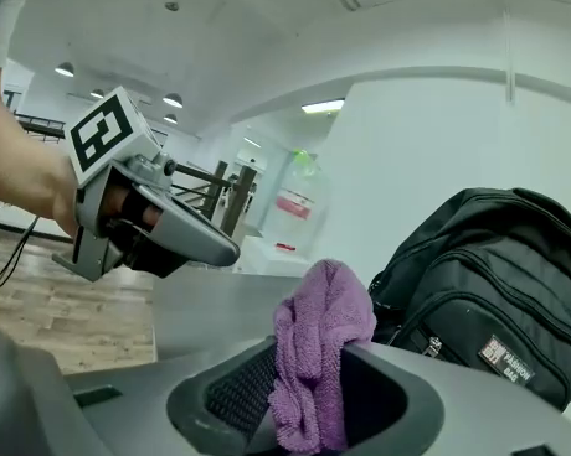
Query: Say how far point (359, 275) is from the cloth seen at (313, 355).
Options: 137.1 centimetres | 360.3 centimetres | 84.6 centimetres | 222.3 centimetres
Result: 84.6 centimetres
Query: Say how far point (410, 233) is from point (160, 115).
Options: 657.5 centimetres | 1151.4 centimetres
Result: 657.5 centimetres
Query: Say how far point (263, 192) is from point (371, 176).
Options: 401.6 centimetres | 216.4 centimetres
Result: 401.6 centimetres
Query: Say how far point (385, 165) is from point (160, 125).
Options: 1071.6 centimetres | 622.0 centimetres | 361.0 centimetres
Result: 622.0 centimetres
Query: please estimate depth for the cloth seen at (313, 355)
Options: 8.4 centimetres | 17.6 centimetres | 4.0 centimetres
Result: 8.4 centimetres
